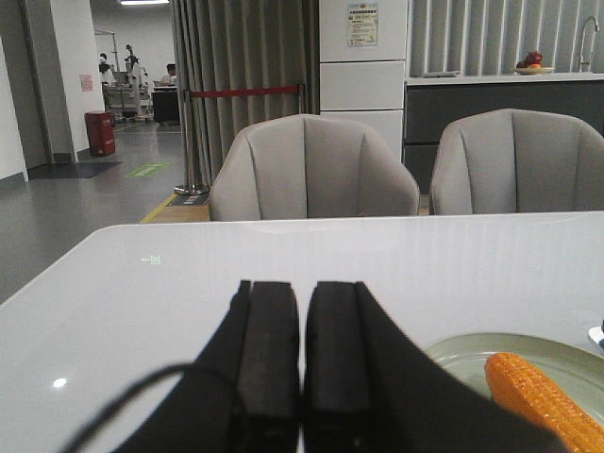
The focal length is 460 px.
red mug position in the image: Red mug not found.
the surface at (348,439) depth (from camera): 0.077 meters.
